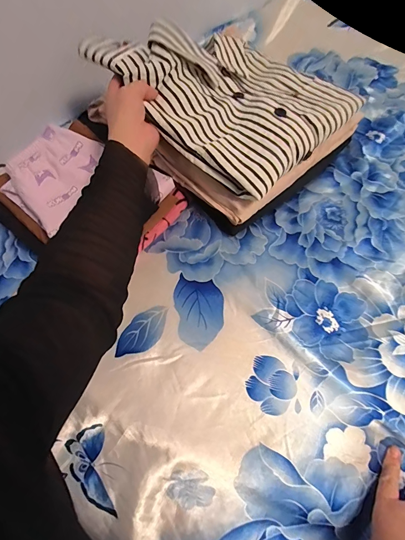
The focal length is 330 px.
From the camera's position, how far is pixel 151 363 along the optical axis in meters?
0.428

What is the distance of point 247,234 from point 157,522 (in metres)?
0.394

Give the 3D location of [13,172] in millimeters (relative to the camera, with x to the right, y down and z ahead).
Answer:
(-292, -151, 514)

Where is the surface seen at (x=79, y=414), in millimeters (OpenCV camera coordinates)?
(-155, 182, 419)

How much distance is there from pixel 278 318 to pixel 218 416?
149 mm

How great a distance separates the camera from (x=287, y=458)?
38.3 centimetres

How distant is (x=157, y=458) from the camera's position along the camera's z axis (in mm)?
386

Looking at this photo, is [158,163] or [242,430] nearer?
[242,430]

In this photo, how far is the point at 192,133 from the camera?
0.465 m

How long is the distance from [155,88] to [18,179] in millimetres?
250

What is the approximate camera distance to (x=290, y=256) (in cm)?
50.1

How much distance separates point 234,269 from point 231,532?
31.4cm

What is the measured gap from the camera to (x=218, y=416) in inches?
15.84

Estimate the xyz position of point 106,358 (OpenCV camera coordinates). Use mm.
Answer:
(-125, 116, 436)

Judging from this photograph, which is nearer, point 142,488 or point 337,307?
point 142,488

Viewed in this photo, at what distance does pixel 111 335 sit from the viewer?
33.2cm

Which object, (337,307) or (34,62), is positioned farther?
(34,62)

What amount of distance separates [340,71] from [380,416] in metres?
0.674

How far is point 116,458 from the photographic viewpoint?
0.407 meters

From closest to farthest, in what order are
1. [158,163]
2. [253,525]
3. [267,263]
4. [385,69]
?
[253,525], [267,263], [158,163], [385,69]

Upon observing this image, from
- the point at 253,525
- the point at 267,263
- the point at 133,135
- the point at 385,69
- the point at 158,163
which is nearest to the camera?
the point at 253,525

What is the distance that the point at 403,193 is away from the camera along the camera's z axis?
21.86 inches

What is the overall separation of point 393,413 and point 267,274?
0.231m
